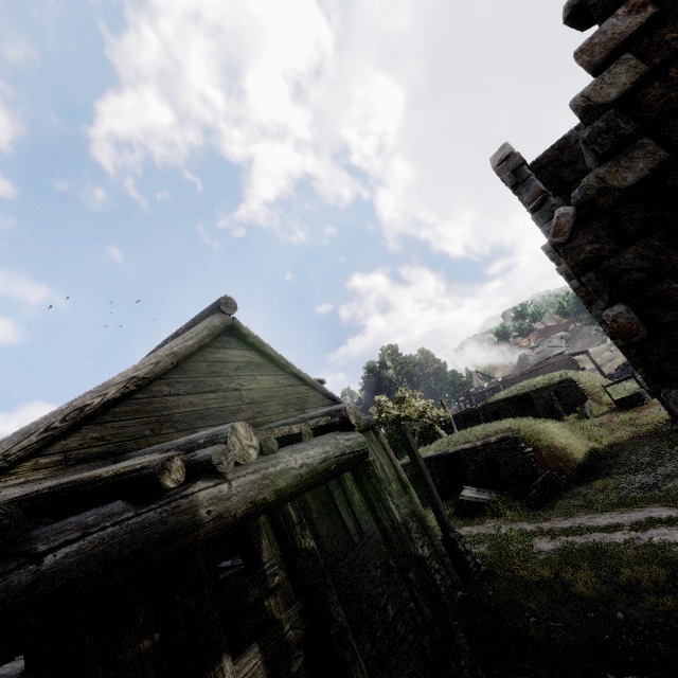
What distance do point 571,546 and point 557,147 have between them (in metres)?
10.8

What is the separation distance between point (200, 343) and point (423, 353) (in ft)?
231

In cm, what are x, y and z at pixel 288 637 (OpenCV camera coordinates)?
(-73, 435, 495)

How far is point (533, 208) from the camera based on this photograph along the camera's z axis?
714 cm

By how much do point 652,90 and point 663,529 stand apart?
37.0 feet

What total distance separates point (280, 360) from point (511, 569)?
29.5 ft

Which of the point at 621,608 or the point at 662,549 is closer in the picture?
the point at 621,608

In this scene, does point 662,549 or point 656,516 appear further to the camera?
point 656,516

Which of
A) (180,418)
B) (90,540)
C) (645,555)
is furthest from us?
(645,555)

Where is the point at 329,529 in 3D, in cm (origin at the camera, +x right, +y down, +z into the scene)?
(-18, 381, 680)

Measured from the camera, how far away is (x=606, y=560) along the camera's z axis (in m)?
8.67

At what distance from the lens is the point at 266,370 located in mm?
7781

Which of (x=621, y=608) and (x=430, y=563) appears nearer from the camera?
(x=621, y=608)

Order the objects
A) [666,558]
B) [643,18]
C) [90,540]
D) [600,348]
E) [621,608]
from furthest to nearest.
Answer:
[600,348]
[666,558]
[621,608]
[643,18]
[90,540]

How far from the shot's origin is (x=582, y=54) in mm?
3480

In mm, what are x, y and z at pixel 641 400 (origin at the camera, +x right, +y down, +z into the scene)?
(20911, 4285, 23438)

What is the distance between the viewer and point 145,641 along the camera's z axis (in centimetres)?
376

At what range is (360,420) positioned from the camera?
18.2ft

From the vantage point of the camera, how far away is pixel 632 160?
10.4 ft

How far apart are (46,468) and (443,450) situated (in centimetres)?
2034

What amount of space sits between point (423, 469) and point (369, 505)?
22.4 ft

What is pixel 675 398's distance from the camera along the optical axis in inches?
115

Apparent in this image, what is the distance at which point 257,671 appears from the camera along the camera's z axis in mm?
4395
